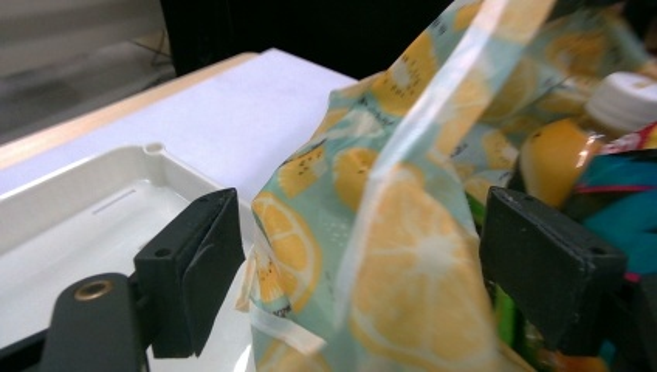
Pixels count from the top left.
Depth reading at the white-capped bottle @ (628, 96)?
Around 158 mm

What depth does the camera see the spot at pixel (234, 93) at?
Around 425 mm

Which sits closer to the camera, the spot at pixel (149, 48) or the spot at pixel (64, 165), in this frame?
The spot at pixel (64, 165)

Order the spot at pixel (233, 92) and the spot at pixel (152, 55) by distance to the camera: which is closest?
The spot at pixel (233, 92)

